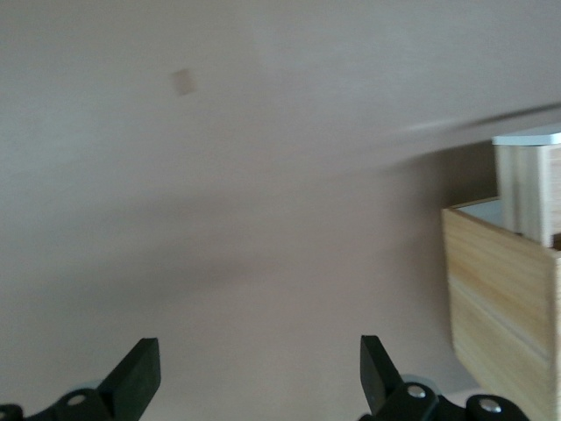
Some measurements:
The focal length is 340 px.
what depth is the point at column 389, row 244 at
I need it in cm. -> 50.2 centimeters.
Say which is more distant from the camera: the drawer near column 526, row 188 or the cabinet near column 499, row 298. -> The cabinet.
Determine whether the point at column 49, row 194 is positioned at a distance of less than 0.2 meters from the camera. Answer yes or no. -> No.
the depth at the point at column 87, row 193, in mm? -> 460 millimeters.
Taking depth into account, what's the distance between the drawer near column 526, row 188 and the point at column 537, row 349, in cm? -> 17.1 centimeters.
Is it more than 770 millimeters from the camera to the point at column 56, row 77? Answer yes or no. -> No.
